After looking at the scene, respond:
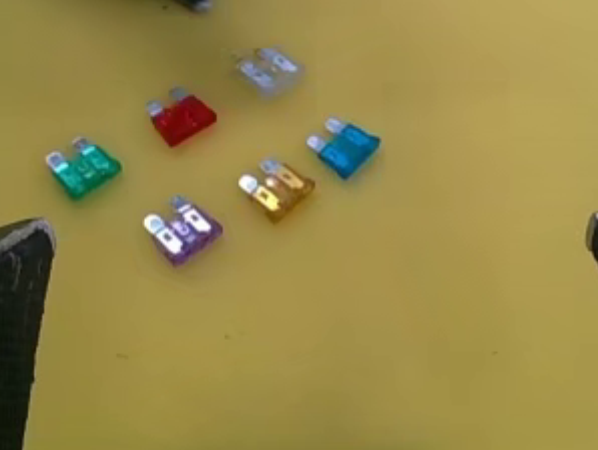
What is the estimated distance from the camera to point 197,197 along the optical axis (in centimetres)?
24.4

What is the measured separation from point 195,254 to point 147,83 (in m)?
0.065

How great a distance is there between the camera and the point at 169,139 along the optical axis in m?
0.248

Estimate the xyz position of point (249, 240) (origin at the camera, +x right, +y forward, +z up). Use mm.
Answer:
(-15, 239, -4)

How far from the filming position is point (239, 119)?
25.9 centimetres

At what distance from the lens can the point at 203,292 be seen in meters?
0.230

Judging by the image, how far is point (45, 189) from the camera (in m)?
0.239

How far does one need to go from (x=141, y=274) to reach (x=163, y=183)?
0.031 meters

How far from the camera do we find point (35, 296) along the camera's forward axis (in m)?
0.098

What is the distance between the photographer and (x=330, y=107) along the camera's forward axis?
0.266 meters

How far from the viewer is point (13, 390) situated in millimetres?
88

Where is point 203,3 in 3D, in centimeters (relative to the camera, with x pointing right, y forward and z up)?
(-3.5, 27.7, 7.9)

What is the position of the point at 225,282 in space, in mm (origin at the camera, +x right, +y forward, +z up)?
(-22, 232, -17)

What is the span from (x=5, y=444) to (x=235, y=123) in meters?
0.183

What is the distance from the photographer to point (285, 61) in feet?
0.896
